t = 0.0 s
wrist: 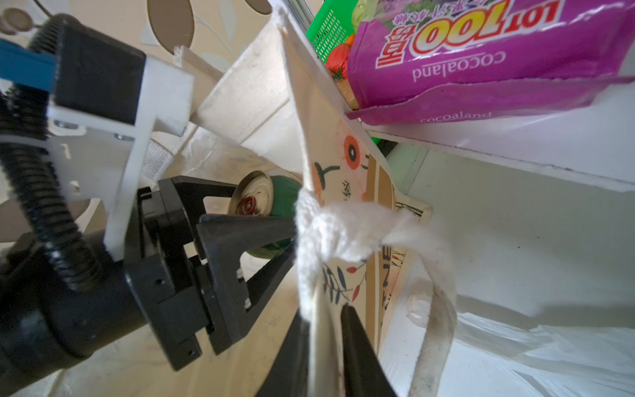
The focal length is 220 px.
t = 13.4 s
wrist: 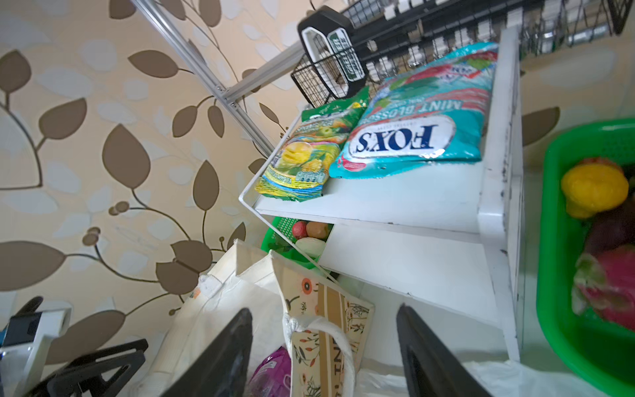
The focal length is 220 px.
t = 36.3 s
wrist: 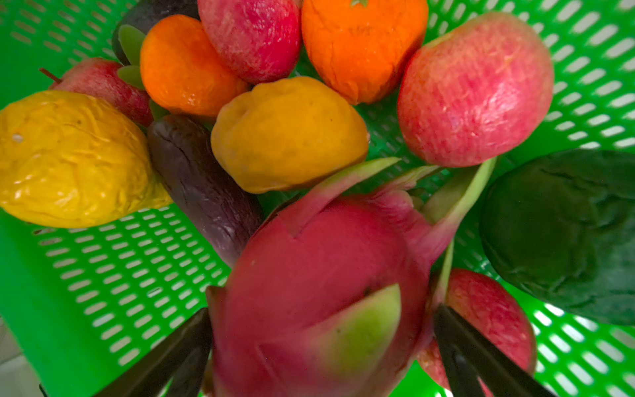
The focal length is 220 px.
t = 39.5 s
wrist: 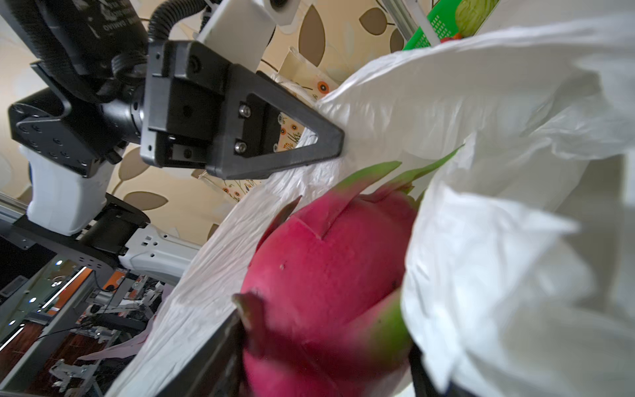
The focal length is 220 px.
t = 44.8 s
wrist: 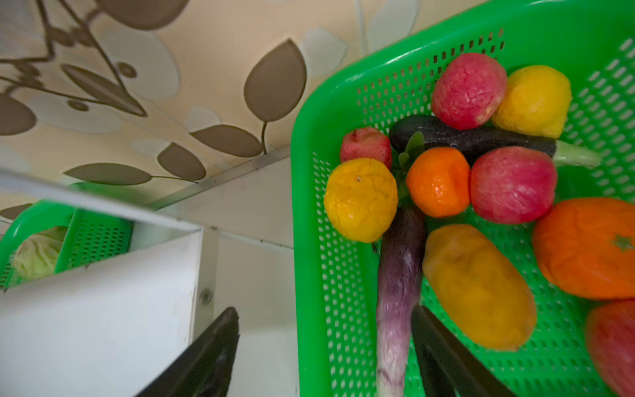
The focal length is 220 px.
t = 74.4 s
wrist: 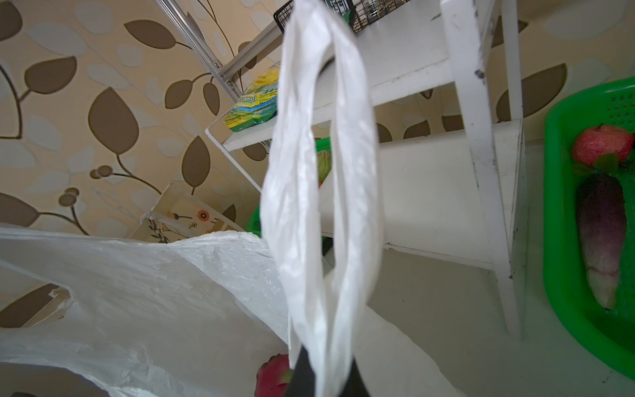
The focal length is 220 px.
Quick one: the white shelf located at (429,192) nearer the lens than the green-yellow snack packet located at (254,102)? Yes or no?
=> No.
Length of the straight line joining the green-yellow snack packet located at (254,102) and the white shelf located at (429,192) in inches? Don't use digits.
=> Nine inches.
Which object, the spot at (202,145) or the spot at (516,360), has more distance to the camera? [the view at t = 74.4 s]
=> The spot at (202,145).
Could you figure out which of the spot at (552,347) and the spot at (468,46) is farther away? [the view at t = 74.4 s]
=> The spot at (552,347).
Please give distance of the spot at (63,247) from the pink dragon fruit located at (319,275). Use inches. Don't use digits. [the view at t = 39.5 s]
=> Seventeen inches.
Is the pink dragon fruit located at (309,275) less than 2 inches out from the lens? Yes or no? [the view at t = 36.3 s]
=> No.
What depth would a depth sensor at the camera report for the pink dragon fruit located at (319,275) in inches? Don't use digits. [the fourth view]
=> Three inches.
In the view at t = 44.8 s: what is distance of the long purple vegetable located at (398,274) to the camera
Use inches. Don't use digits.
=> Eight inches.
